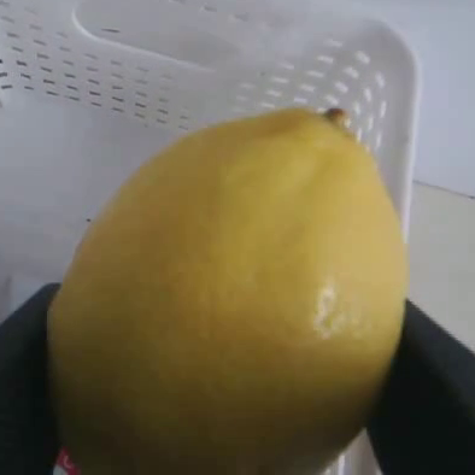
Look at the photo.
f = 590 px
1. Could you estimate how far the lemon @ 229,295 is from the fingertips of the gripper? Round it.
The gap is 4 cm.
